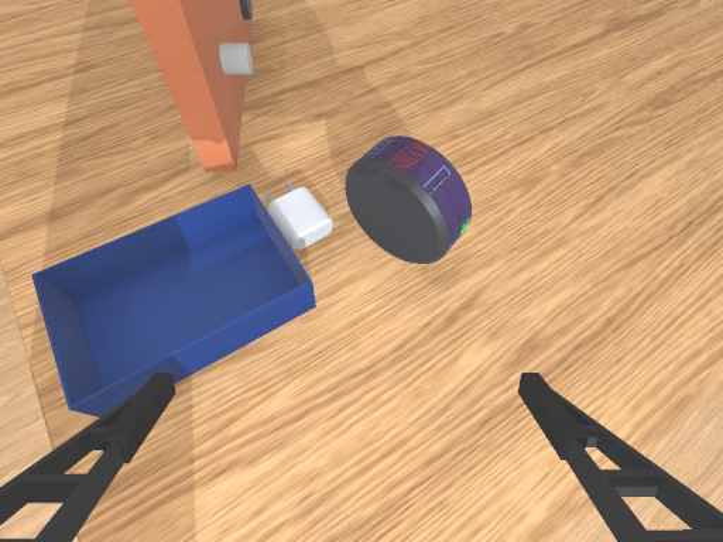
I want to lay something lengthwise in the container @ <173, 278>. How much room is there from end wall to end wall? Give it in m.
0.136 m
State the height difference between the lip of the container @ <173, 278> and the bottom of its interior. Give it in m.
0.037 m
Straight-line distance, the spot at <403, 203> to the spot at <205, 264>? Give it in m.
0.149 m
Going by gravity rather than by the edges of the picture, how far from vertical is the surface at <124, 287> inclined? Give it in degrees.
89 deg
